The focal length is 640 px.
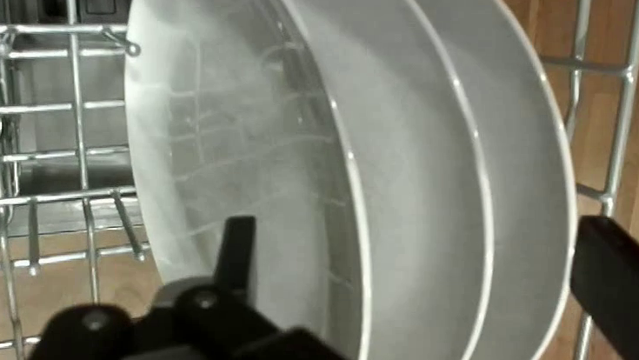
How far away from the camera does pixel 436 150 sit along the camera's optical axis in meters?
0.205

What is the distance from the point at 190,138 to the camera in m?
0.273

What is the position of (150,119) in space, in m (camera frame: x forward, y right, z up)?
(0.287, -0.077, 0.027)

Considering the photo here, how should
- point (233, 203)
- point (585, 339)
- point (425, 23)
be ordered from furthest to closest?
point (585, 339)
point (233, 203)
point (425, 23)

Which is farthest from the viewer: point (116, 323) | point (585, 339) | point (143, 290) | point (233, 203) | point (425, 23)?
point (143, 290)

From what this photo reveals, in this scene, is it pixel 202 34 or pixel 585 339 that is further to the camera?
pixel 585 339

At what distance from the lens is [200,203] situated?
0.913 ft

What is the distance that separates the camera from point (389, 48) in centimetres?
21.0

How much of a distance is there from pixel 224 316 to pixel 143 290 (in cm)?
92.0

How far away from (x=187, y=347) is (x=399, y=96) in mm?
127

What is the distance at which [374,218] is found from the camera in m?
0.237

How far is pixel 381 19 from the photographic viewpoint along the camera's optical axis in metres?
0.209

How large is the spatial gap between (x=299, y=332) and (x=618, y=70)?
0.694ft

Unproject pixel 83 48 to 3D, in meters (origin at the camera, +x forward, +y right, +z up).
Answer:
(0.303, -0.113, 0.063)

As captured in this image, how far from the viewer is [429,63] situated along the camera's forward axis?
195 mm

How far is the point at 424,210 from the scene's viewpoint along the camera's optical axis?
0.716ft

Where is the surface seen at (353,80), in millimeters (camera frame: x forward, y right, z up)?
(226, 12, 35)

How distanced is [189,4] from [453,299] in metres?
0.143

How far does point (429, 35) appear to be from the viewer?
19.1 cm

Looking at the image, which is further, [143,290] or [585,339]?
[143,290]

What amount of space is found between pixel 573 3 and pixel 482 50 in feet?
3.428

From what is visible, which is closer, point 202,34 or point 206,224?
point 202,34

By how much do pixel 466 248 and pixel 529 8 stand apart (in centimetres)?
101.3
